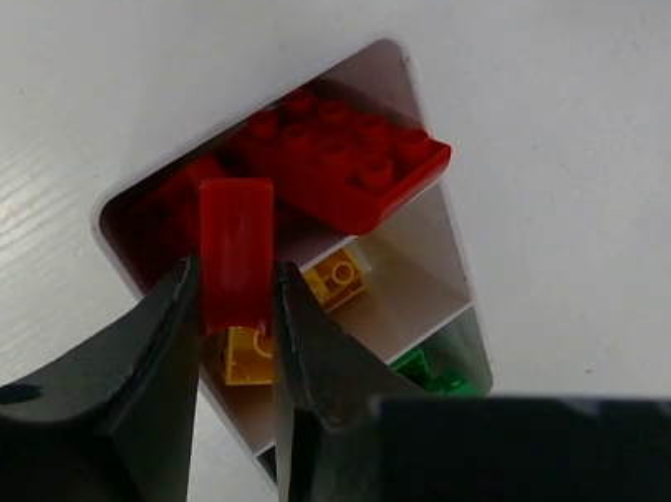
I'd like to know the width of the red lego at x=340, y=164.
Width-wise, the red lego at x=340, y=164 comes in at 0.035 m.
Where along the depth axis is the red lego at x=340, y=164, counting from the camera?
The camera sees the red lego at x=340, y=164 at a depth of 0.185 m.
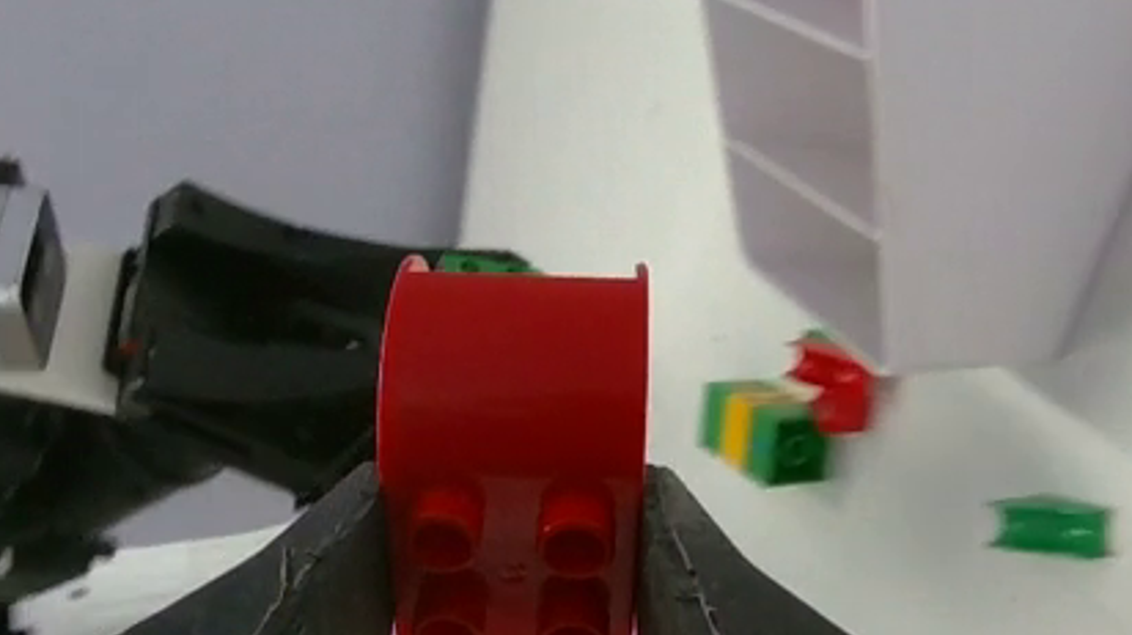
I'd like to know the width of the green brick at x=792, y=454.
Width-wise, the green brick at x=792, y=454 comes in at 0.035 m.
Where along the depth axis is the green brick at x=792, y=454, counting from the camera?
The camera sees the green brick at x=792, y=454 at a depth of 0.466 m.
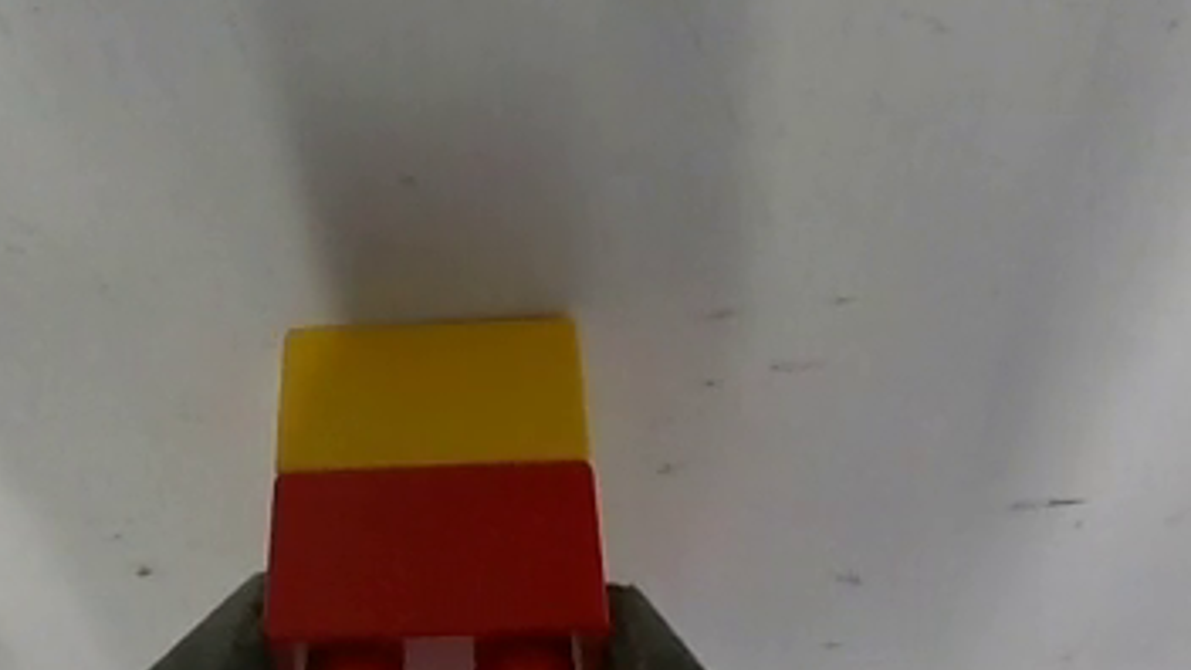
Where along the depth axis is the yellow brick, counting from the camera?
The camera sees the yellow brick at a depth of 0.136 m.
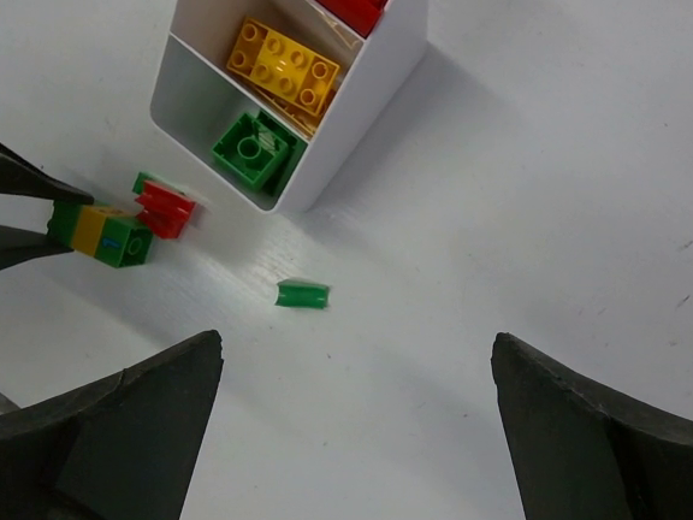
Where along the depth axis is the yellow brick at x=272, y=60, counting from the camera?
The camera sees the yellow brick at x=272, y=60 at a depth of 0.275 m.
